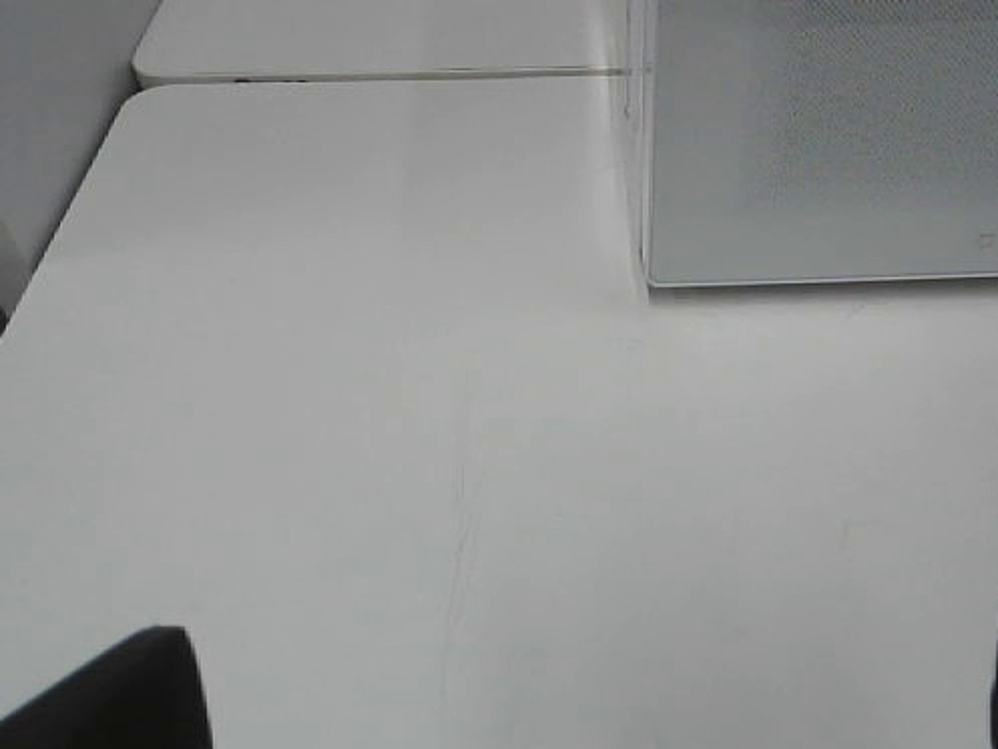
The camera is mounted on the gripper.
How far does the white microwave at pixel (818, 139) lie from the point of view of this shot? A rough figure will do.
~0.45 meters

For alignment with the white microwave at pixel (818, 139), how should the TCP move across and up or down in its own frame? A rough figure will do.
0.10 meters to the right / 0.04 meters up

